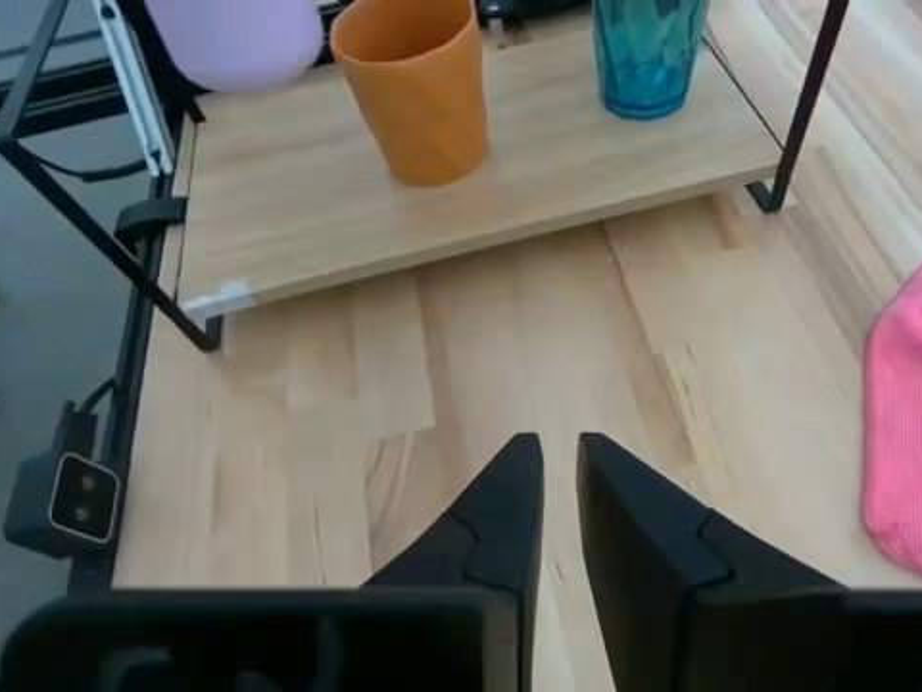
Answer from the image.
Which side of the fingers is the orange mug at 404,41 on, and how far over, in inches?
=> Left: 3.0 in
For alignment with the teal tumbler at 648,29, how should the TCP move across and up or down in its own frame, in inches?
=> Right: 2.8 in, up: 4.1 in
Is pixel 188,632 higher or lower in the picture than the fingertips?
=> Lower
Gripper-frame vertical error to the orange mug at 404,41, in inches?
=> Up: 4.0 in
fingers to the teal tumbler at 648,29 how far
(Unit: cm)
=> 33.6 cm
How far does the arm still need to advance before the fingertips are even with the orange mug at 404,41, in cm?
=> 33.4 cm
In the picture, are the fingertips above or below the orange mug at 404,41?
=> Below
